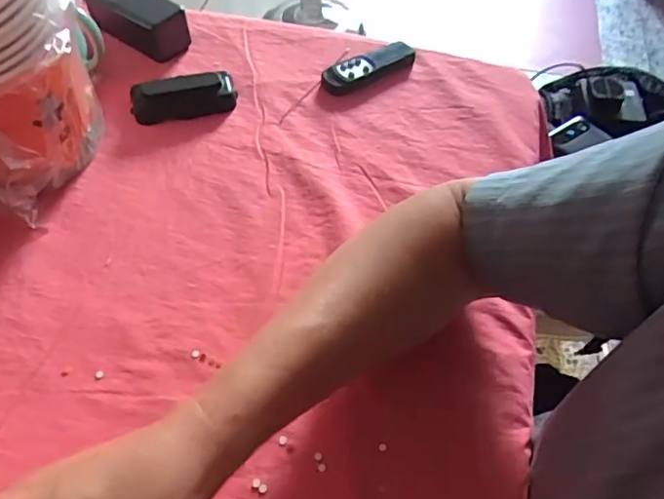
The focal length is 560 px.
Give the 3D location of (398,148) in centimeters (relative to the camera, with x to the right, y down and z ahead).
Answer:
(6.7, -10.3, 56.8)

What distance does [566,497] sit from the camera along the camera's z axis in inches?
12.72

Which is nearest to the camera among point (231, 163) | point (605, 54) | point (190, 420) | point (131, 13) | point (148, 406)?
point (190, 420)

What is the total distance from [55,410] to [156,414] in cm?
7.4

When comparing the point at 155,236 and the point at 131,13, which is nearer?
the point at 155,236

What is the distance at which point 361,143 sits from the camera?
22.53 inches

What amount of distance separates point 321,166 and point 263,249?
0.112 metres

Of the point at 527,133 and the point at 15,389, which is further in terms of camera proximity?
the point at 527,133

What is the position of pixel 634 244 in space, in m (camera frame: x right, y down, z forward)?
(0.153, -0.003, 0.286)

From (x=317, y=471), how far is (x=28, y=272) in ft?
0.967

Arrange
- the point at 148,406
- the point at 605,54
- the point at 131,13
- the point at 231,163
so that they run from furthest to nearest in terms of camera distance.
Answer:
1. the point at 605,54
2. the point at 131,13
3. the point at 231,163
4. the point at 148,406

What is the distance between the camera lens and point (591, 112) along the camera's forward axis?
2.367ft

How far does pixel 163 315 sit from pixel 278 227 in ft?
0.413

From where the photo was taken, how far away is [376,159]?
561 millimetres

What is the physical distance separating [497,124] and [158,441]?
0.477m

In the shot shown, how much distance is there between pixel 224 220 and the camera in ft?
1.662

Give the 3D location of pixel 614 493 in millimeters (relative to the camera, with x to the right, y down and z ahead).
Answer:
(144, 124, 291)

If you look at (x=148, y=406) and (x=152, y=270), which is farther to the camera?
(x=152, y=270)

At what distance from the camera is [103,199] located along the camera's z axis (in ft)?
1.716

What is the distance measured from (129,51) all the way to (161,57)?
38 millimetres

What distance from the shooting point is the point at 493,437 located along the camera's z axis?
40.6 cm

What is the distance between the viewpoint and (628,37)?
2167mm

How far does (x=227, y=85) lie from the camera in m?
0.598
